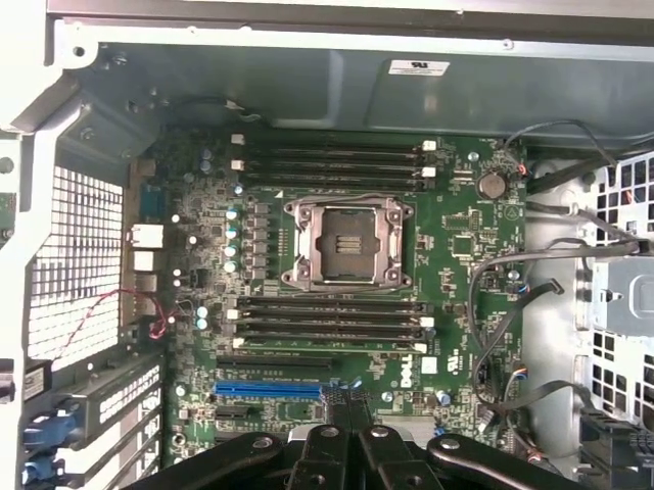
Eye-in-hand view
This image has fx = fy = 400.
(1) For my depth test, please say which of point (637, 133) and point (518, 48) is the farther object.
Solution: point (637, 133)
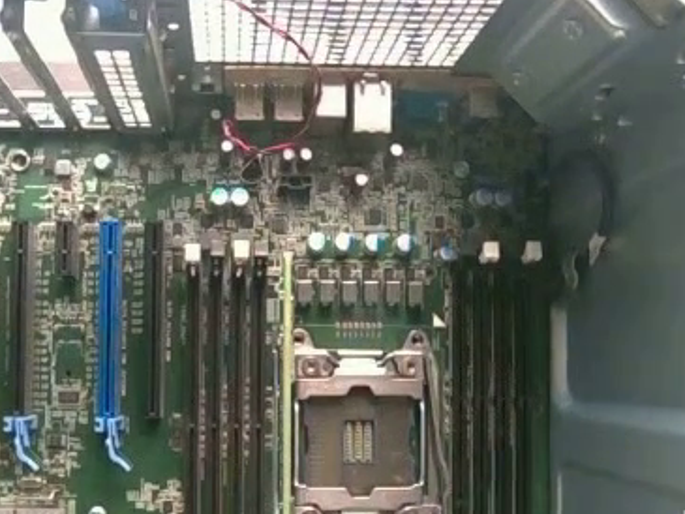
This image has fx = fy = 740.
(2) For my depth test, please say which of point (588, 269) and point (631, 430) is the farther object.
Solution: point (588, 269)
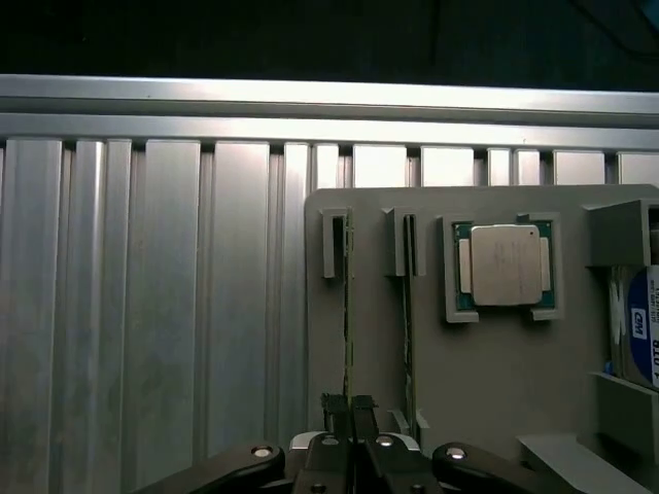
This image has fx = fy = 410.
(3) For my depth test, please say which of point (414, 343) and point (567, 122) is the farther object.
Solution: point (567, 122)
